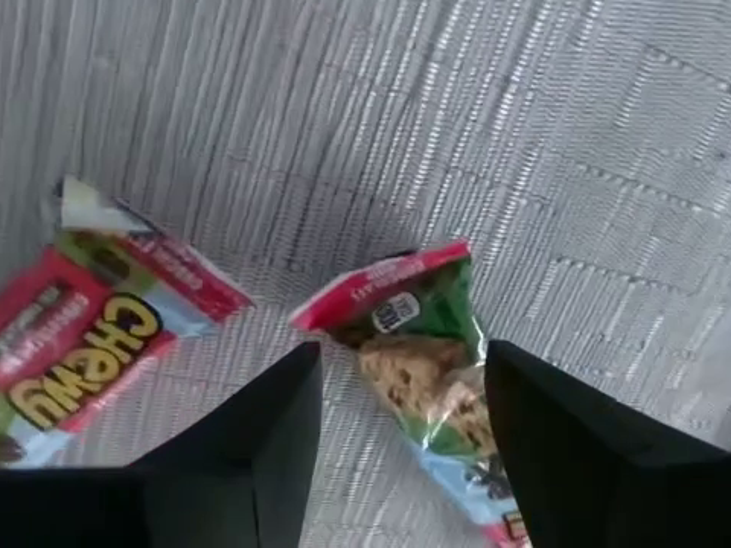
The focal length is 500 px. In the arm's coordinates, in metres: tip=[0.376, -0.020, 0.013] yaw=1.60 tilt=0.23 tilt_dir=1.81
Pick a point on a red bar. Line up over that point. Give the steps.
Red bar: pixel (61, 366)
Where the gripper would land: (392, 346)
Offset right in the picture ≈ -0.070 m
Offset up in the picture ≈ 0.004 m
Picture right, in the arm's axes = (cos(yaw), sin(yaw)) = (cos(1.60), sin(1.60)) = (-0.029, 1.000)
Picture up, in the arm's axes = (-sin(yaw), cos(yaw)) = (-1.000, -0.029)
Move = offset right × picture right + offset up × picture up = -0.070 × (-0.029, 1.000) + 0.004 × (-1.000, -0.029) = (-0.002, -0.070) m
New position = tip + move = (0.376, -0.020) + (-0.002, -0.070) = (0.374, -0.090) m
Length of the move = √((-0.002)² + (-0.070)²) = 0.070 m
Lined up before moving (within 0.02 m)? 0.070 ≥ 0.02, so no
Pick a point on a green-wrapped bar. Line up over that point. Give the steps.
Green-wrapped bar: pixel (424, 366)
Where the gripper would land: (392, 346)
Offset right in the picture ≈ 0.008 m
Offset up in the picture ≈ -0.005 m
Picture right, in the arm's axes = (cos(yaw), sin(yaw)) = (cos(1.60), sin(1.60)) = (-0.029, 1.000)
Picture up, in the arm's axes = (-sin(yaw), cos(yaw)) = (-1.000, -0.029)
Move = offset right × picture right + offset up × picture up = 0.008 × (-0.029, 1.000) + (-0.005) × (-1.000, -0.029) = (0.005, 0.008) m
New position = tip + move = (0.376, -0.020) + (0.005, 0.008) = (0.381, -0.012) m
Length of the move = √(0.005² + 0.008²) = 0.009 m
Lined up before moving (within 0.02 m)? 0.009 < 0.02, so yes
